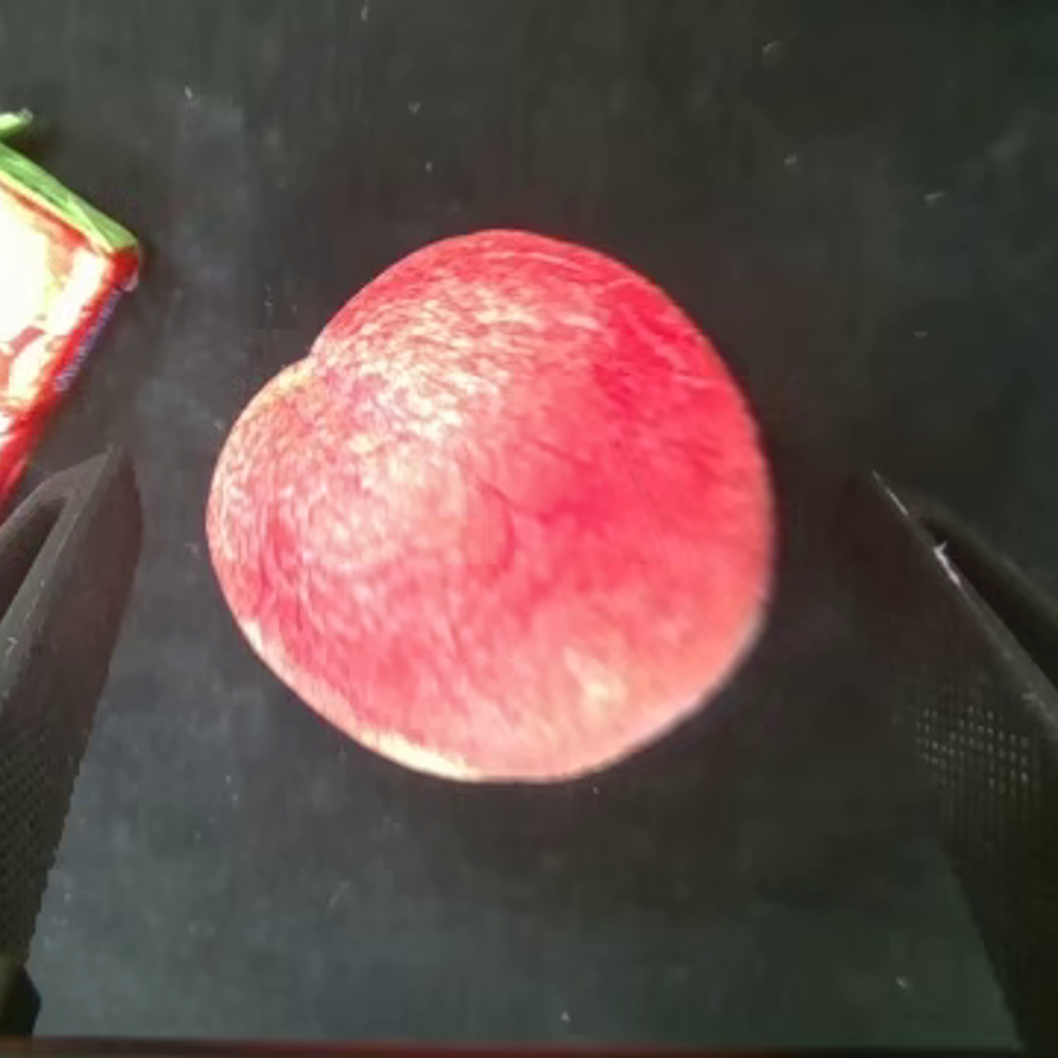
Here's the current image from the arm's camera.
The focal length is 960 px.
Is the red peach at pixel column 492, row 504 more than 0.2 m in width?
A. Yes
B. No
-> B
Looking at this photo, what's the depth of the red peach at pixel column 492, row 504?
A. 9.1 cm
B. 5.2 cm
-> A
